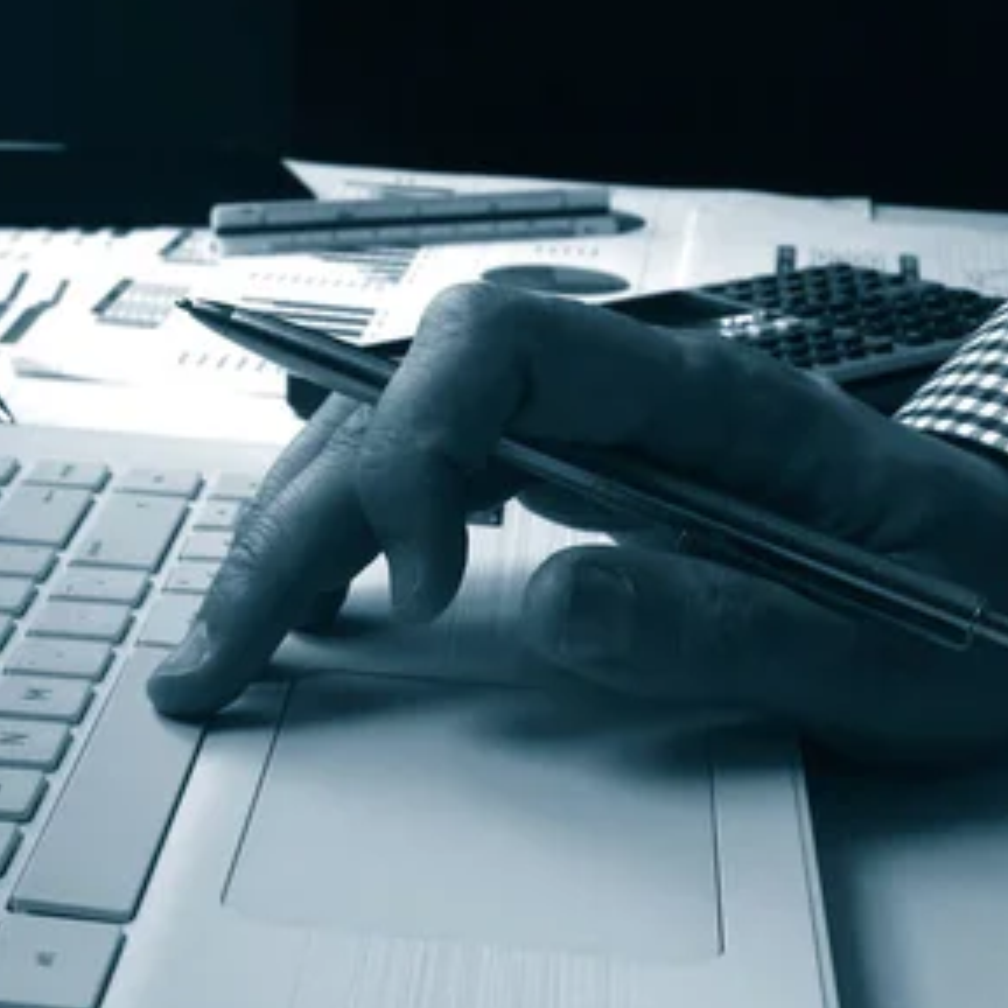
What is the depth value of the laptop trackpad located at (x=484, y=820)?
1: 28 cm
2: 42 cm
2
